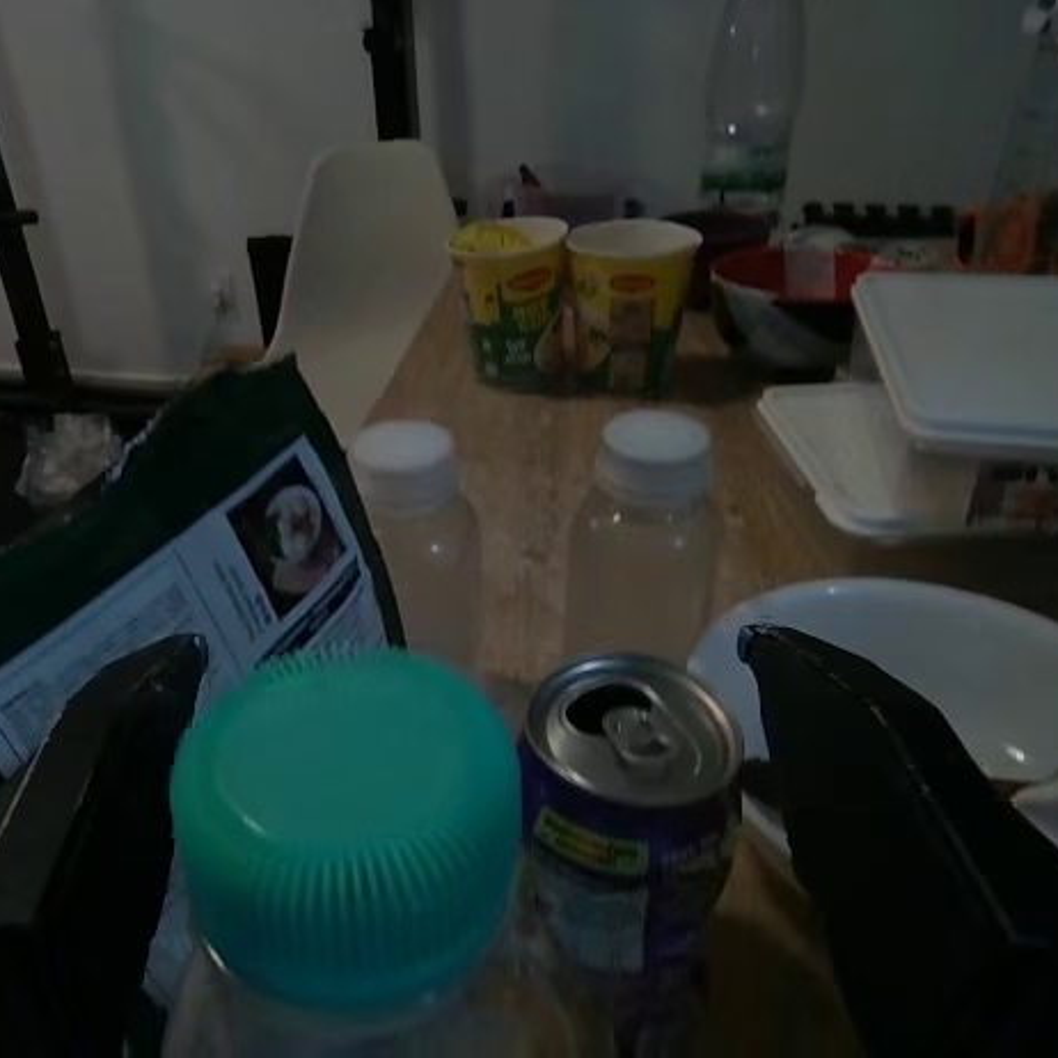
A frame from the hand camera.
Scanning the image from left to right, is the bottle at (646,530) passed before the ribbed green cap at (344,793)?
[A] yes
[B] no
B
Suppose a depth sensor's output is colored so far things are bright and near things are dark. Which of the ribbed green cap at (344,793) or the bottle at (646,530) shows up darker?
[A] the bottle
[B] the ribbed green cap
B
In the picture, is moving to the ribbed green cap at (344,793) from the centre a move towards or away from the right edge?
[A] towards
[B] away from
B
